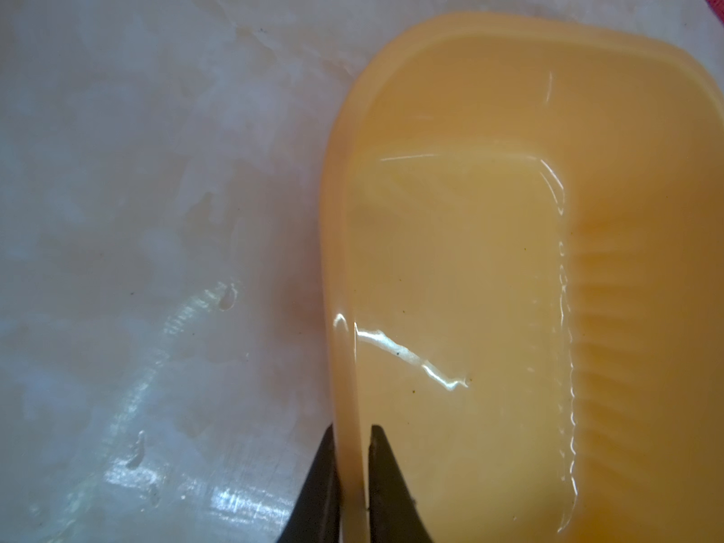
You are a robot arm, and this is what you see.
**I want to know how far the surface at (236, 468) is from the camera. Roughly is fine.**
13 cm

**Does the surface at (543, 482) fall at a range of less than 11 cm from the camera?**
No

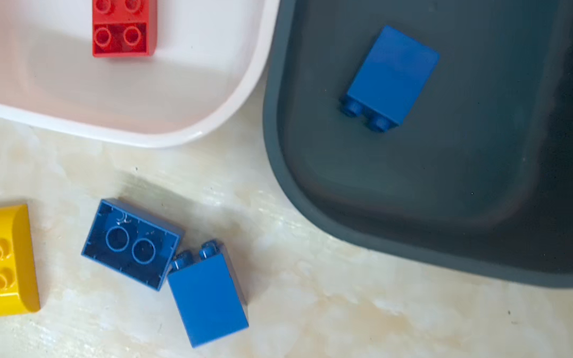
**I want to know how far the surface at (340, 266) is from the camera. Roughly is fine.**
22 cm

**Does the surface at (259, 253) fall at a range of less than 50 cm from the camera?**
Yes

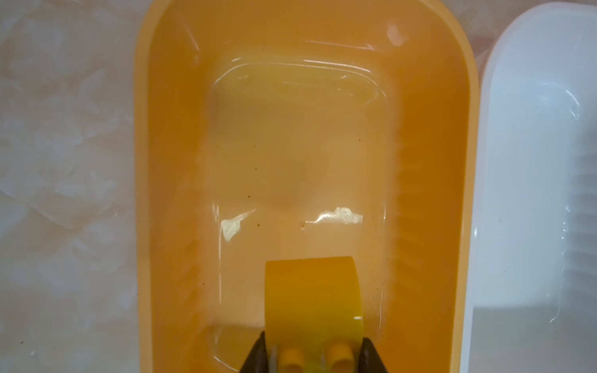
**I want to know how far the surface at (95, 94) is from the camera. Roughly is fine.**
18 cm

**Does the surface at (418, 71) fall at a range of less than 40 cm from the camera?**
Yes

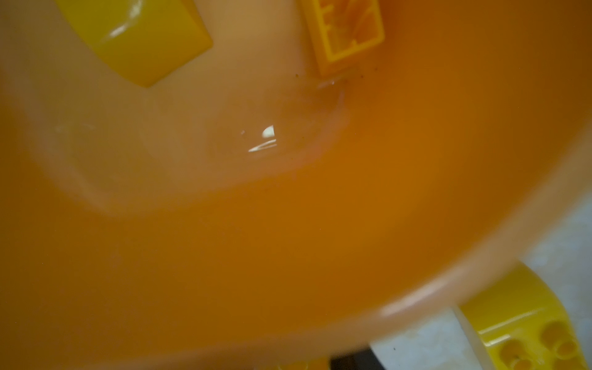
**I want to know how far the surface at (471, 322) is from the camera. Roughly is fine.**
9 cm

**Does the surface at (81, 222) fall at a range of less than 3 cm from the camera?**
No

